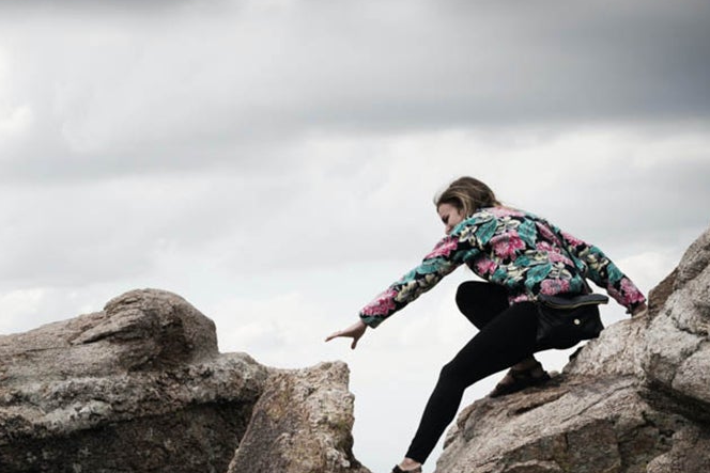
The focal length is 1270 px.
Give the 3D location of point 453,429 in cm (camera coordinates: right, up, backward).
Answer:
(96, -189, -1241)

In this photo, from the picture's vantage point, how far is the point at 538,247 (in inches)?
454

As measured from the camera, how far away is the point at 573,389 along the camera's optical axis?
11395 mm

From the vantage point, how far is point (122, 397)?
11723 millimetres

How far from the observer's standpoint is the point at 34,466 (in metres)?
11.2

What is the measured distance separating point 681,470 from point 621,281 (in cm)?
286

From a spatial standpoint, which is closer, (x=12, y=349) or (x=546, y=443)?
(x=546, y=443)

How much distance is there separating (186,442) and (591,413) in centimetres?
401

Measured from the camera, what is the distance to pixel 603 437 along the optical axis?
10293mm

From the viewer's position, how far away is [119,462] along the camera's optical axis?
38.2 ft

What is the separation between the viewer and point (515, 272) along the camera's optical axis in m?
11.4

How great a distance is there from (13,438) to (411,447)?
3.58 meters

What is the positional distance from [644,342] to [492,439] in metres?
1.95

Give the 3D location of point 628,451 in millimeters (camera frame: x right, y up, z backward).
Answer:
(2169, -1716, -10248)

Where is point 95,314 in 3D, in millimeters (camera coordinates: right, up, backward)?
(-2700, -809, -13039)

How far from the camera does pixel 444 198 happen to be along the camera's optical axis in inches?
476

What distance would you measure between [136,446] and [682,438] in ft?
16.5

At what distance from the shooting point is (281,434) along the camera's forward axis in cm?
1155

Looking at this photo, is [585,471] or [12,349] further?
[12,349]

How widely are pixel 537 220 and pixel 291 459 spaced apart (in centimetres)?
314
